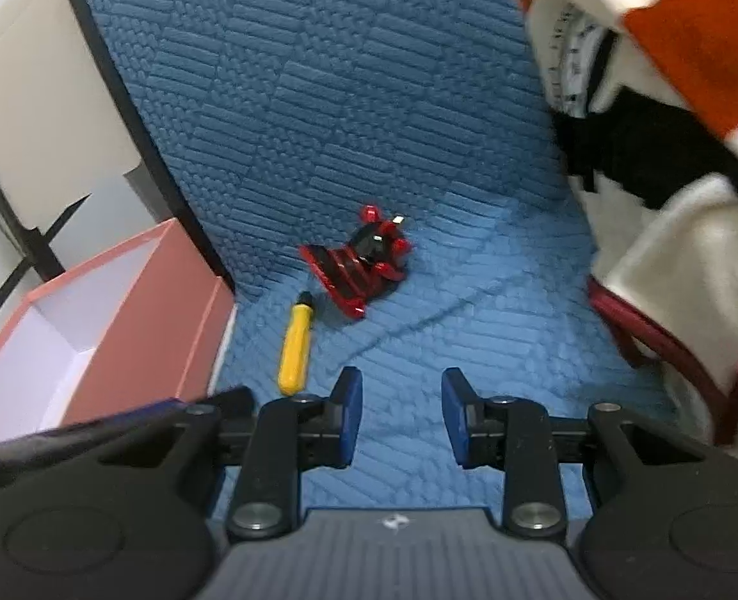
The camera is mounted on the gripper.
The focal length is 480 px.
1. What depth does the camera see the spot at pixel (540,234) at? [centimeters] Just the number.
39.2
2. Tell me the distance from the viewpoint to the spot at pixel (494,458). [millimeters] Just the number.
99
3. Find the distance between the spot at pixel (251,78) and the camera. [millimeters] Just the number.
375
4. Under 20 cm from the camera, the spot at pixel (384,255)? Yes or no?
No.
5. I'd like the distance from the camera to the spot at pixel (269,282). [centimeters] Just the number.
50.1
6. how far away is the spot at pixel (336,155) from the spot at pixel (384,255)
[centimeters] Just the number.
10.2
